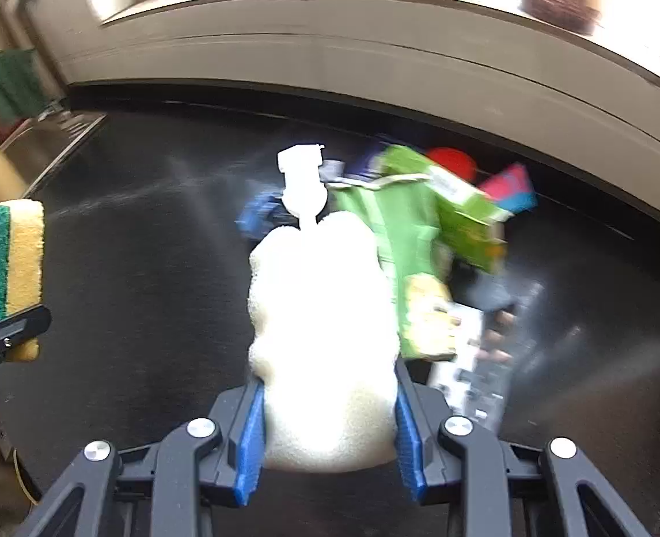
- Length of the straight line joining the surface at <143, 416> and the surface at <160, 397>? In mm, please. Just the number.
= 23
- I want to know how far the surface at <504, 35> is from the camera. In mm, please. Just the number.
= 227
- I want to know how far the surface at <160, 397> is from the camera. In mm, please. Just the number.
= 248
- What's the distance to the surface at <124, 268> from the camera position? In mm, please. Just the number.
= 322
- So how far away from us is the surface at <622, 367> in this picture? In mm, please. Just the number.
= 214
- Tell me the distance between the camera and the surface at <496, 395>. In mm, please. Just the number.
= 223
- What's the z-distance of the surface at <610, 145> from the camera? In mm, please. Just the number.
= 240
